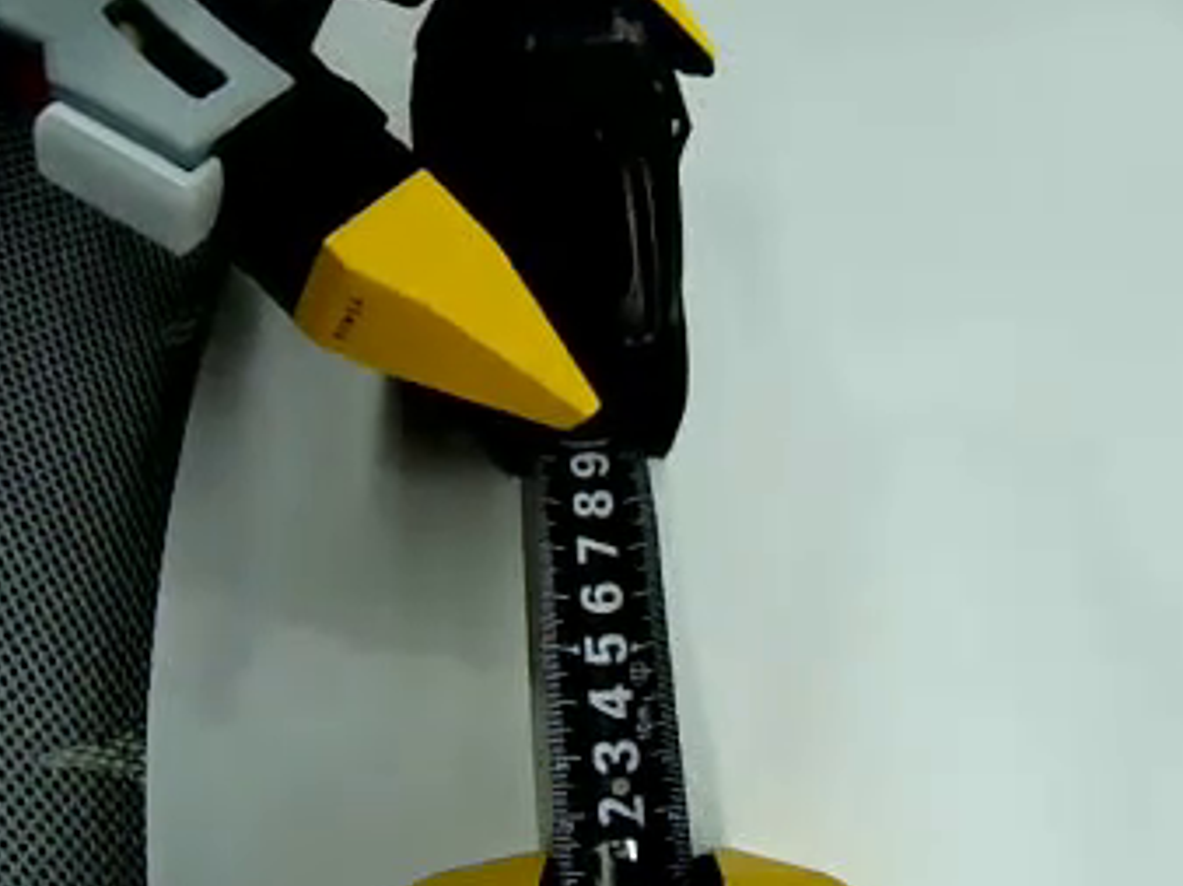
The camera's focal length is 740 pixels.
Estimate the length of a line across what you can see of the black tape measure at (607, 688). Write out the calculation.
Physical span: about 2.2 cm
Edges: (538, 696), (671, 682)
Apparent span = sqrt((671 - 538)^2 + (696 - 682)^2) = 134 px
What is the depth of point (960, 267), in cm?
18.2
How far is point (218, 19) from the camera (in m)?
0.082
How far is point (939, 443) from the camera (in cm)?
16.0
